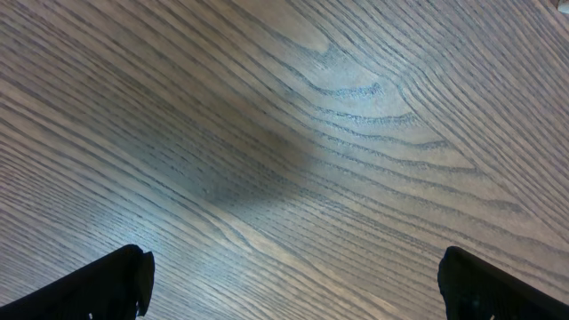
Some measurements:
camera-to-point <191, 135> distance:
6.8in
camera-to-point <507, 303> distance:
2.5in
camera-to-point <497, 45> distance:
6.9in
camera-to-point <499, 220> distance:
8.4in
